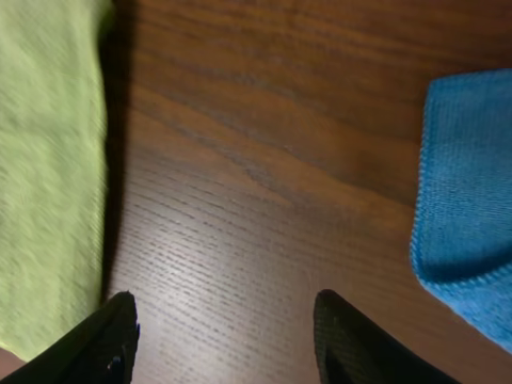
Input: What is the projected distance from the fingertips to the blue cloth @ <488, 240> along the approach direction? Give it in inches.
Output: Along the gripper's pointing direction, the blue cloth @ <488, 240> lies ahead of the fingertips by 2.0 inches.
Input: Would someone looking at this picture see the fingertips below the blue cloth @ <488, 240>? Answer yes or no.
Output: Yes.
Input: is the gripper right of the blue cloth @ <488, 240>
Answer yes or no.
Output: no
